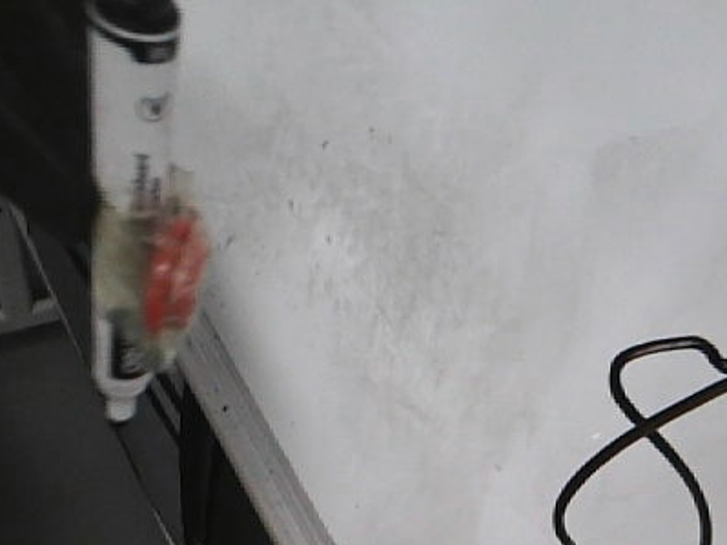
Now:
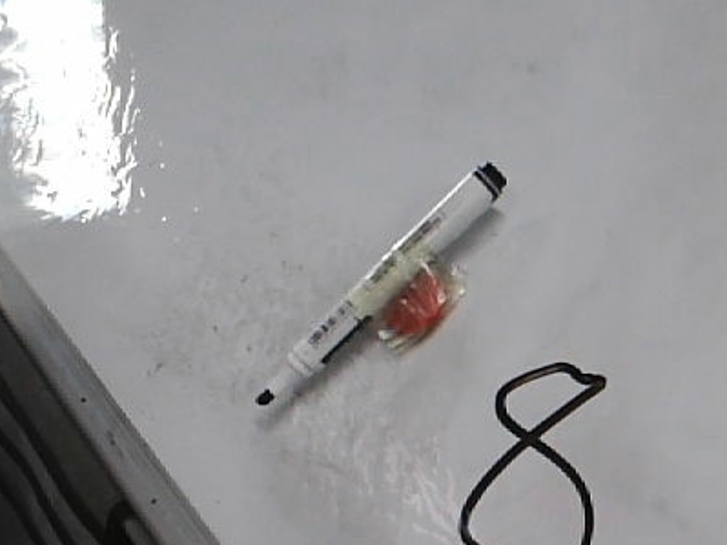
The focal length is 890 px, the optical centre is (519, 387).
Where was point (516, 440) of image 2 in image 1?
[630, 425]
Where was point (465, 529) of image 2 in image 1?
[560, 522]
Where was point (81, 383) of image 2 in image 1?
hidden
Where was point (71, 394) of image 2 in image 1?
hidden
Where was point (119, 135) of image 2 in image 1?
out of view
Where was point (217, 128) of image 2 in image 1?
out of view
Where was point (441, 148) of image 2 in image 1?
out of view
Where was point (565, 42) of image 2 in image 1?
out of view
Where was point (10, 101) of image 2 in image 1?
out of view
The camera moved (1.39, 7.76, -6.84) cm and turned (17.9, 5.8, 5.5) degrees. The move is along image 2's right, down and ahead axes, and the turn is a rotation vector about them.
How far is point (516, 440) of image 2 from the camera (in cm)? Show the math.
Match in image 1: (630, 425)
Lens distortion: small
Corrected for the turn = (630, 425) rotated by (-17.9, -5.8, -5.5) degrees = (560, 708)
Parallax in y = 708 - 440 = 268 px
Pixels from centre = 708 - 387 = 321 px
Depth = (focal length · move down - pixels from centre · move ahead) / parallax = (890 · 7.76 - 321 · (-6.84)) / 268 = (6906.4 - (-2195.64)) / 268 = 9102.04 / 268 = 34.0 cm
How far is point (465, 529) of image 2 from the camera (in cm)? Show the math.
Match in image 1: (560, 522)
Lens distortion: small
Corrected for the turn = (560, 522) rotated by (-17.9, -5.8, -5.5) degrees = (497, 830)
Parallax in y = 830 - 529 = 301 px
Pixels from centre = 830 - 387 = 443 px
Depth = (focal length · move down - pixels from centre · move ahead) / parallax = (890 · 7.76 - 443 · (-6.84)) / 301 = (6906.4 - (-3030.12)) / 301 = 9936.52 / 301 = 33.0 cm
